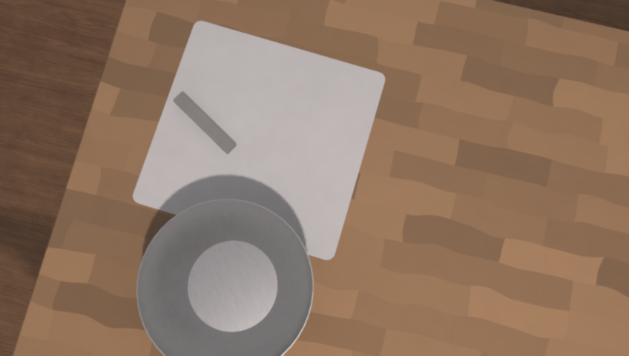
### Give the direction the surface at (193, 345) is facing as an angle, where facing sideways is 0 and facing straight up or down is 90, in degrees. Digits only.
37

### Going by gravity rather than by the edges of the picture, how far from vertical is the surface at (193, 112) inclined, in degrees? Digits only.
90

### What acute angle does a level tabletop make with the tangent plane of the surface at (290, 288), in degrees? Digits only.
49

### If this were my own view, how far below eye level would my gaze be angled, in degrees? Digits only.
80

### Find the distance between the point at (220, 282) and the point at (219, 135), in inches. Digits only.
7.4

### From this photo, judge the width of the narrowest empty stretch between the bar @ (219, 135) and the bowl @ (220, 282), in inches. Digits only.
3.5

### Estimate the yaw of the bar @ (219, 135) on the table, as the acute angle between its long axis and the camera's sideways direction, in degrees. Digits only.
44

